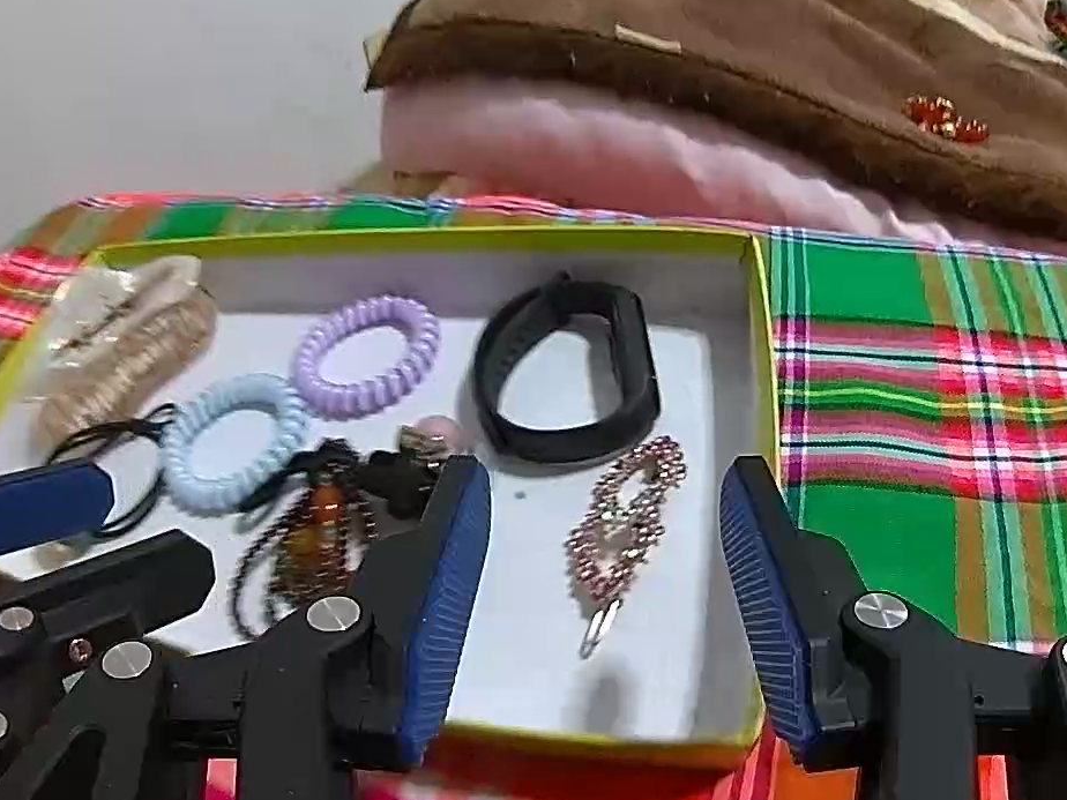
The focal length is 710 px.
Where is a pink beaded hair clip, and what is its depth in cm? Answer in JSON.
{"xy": [624, 536], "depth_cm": 17.7}
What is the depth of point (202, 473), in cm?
20.3
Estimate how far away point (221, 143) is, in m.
0.930
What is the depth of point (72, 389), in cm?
19.4
